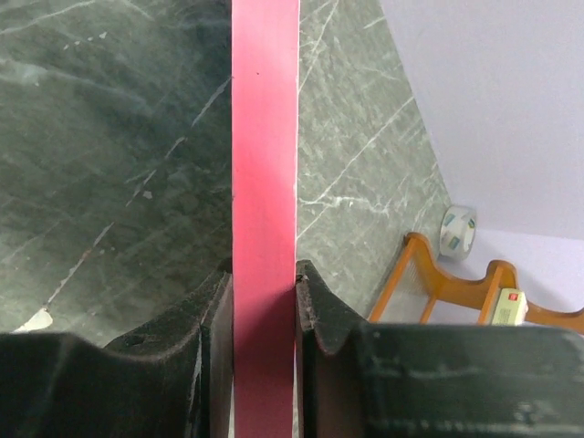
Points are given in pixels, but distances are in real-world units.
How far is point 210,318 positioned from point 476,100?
680 millimetres

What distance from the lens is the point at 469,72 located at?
61.4 centimetres

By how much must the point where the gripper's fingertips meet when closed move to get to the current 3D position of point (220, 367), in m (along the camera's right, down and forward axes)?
(-0.009, 0.019, -0.051)

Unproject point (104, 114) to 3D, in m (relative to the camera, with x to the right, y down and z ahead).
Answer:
(-0.147, -0.082, 0.306)

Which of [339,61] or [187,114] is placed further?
[339,61]

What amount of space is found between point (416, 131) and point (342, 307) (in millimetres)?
678

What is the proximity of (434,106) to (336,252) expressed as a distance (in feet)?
1.102

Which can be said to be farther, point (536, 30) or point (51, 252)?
point (536, 30)

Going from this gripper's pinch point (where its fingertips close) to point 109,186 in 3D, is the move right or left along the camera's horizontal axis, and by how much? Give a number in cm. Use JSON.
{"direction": "left", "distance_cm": 13.8}

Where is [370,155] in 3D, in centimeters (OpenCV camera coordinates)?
(12.0, -9.6, 60.5)

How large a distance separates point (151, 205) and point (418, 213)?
547mm

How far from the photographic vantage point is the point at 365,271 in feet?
2.059

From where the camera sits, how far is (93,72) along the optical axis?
296 millimetres

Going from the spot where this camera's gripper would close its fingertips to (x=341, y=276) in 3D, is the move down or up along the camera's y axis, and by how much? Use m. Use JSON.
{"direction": "down", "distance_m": 0.067}

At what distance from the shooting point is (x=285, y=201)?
12.3cm

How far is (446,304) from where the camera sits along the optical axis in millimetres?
802

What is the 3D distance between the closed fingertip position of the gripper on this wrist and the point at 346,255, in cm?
44.5

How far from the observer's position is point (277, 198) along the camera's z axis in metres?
0.123

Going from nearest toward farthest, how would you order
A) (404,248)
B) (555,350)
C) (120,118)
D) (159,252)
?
(555,350) < (120,118) < (159,252) < (404,248)

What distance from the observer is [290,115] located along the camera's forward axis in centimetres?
12.2

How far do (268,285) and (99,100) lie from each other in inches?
10.00

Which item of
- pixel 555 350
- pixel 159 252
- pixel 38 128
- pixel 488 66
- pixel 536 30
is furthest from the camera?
pixel 488 66

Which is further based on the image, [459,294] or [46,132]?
[459,294]

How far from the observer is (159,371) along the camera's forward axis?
0.170ft

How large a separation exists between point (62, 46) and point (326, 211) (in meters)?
0.352

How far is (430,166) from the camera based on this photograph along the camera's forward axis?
2.528 ft

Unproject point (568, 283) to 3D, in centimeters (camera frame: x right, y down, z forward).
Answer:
(52.1, 12.1, 74.9)
